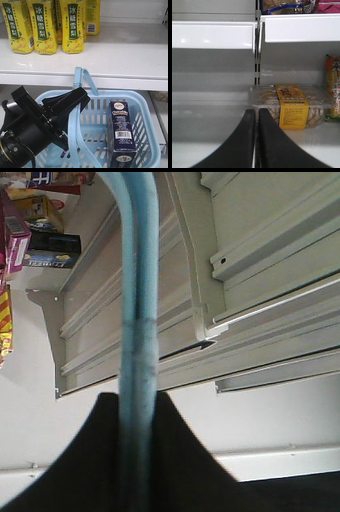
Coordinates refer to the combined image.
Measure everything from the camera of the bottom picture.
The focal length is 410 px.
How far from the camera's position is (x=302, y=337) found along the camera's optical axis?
0.728 m

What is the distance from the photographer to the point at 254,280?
433 millimetres

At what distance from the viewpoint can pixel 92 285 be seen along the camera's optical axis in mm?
1016

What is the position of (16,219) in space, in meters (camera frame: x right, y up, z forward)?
(-0.235, 0.188, 0.602)

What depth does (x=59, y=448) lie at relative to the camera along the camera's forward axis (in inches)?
54.95

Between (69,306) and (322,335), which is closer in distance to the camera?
(322,335)

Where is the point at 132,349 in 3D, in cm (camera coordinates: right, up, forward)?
(-0.9, -0.2, 9.7)

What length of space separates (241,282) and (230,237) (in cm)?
5.1

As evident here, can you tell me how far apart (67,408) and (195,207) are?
43.43 inches

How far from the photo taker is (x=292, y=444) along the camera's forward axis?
6.478ft

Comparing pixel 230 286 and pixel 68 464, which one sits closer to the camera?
pixel 68 464

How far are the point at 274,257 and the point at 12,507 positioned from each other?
0.373m

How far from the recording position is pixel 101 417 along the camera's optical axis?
0.099 m

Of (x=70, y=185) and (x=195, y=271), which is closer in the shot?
(x=195, y=271)

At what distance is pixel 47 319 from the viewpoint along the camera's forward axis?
135.6 centimetres

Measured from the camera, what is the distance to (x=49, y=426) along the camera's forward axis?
55.22 inches

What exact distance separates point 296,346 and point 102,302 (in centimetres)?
44.6
